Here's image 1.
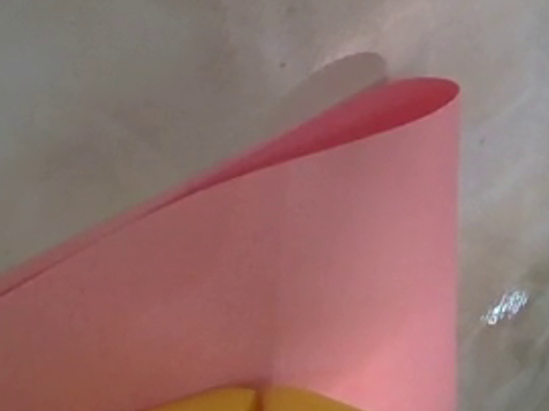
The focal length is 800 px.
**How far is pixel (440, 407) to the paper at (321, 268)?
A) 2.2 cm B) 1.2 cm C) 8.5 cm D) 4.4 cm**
D) 4.4 cm

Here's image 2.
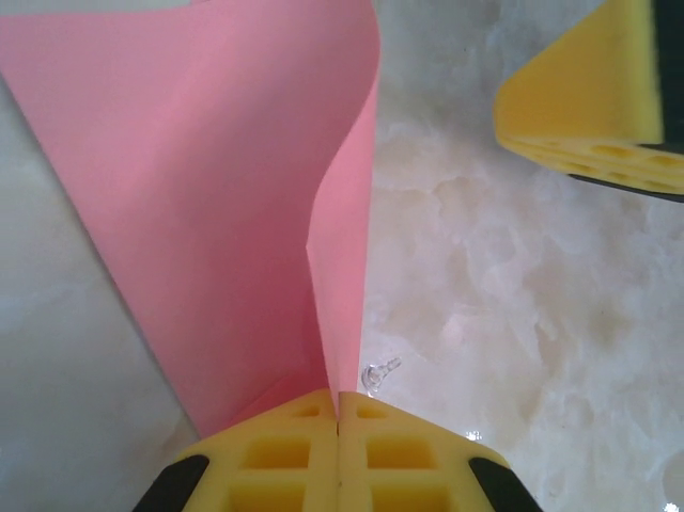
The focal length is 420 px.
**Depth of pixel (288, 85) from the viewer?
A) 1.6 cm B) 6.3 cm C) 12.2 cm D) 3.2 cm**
C) 12.2 cm

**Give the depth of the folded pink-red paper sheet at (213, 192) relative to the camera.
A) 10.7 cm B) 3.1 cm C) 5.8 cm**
A) 10.7 cm

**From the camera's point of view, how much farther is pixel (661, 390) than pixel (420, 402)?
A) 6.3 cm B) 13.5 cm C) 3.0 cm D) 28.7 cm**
A) 6.3 cm

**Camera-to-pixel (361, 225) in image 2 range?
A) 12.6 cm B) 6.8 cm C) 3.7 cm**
A) 12.6 cm

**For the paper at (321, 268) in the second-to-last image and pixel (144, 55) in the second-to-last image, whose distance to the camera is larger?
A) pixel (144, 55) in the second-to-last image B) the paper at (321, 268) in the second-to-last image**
B) the paper at (321, 268) in the second-to-last image

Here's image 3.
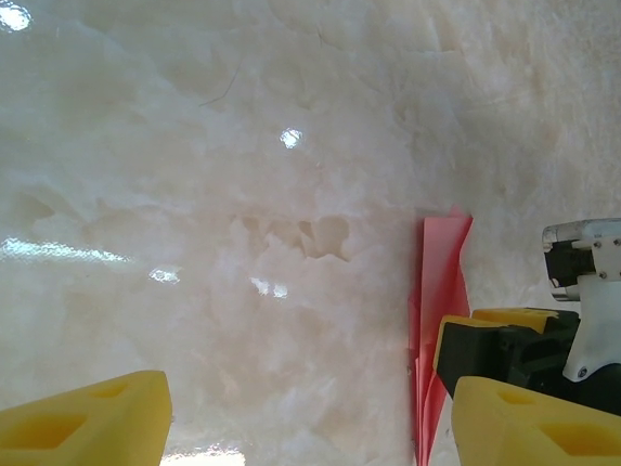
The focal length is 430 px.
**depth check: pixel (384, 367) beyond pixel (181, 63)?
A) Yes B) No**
A) Yes

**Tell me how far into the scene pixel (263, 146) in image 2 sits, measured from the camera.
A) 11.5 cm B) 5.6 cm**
A) 11.5 cm

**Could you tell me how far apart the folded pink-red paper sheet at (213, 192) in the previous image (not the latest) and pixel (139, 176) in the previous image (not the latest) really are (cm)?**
1.8 cm

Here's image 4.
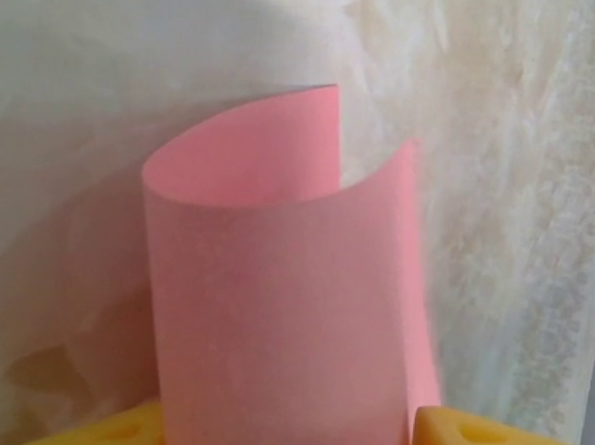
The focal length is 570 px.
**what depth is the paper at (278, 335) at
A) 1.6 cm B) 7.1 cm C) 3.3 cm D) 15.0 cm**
B) 7.1 cm

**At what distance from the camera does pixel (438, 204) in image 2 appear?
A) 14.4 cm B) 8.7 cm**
A) 14.4 cm

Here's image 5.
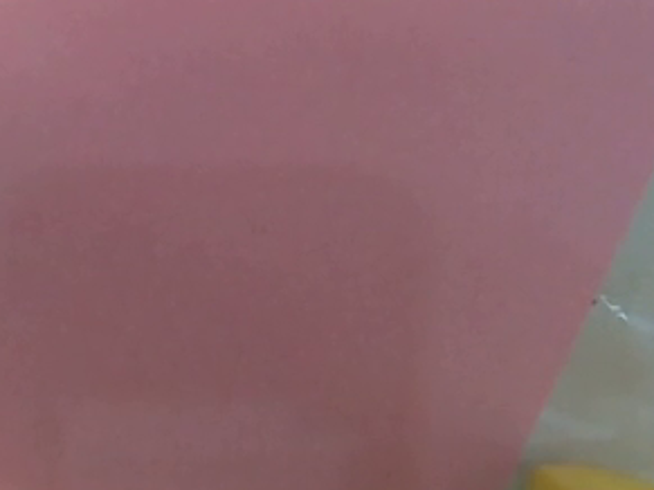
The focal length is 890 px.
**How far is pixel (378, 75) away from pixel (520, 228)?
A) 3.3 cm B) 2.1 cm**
B) 2.1 cm

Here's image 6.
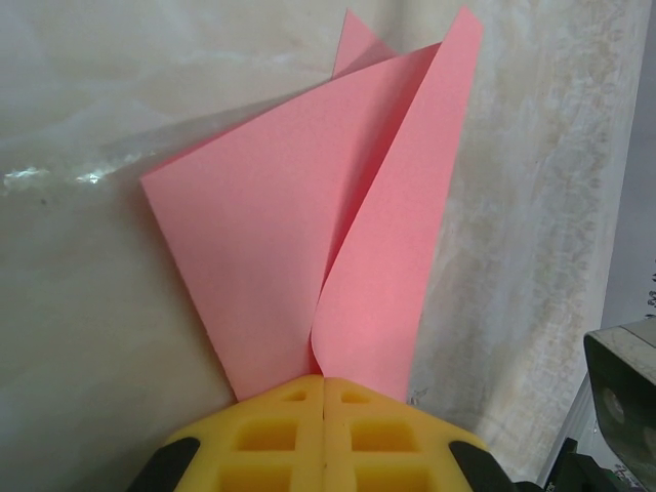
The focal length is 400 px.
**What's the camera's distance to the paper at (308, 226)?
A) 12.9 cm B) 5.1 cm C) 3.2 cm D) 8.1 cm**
D) 8.1 cm

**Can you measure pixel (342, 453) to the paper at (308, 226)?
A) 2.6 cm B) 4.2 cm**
B) 4.2 cm

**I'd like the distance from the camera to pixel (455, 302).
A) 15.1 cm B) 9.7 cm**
A) 15.1 cm

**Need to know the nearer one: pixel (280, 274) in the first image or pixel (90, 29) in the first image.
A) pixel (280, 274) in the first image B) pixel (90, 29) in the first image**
B) pixel (90, 29) in the first image

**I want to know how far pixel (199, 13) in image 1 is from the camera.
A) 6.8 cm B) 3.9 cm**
A) 6.8 cm

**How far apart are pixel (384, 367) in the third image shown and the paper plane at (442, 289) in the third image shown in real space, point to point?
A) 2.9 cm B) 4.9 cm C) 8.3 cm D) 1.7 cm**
C) 8.3 cm

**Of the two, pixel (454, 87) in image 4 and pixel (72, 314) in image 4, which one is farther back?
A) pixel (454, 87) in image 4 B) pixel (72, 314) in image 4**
A) pixel (454, 87) in image 4

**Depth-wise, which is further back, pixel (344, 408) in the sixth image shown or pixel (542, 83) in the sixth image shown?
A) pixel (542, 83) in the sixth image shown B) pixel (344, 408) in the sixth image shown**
A) pixel (542, 83) in the sixth image shown

